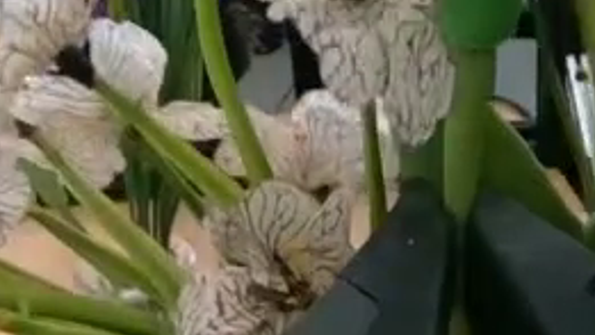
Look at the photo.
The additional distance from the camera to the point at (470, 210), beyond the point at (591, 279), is 24 mm.
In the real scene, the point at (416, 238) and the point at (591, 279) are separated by 20 mm, point to point.
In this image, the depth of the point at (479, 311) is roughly 92 mm.
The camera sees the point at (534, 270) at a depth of 76 mm.
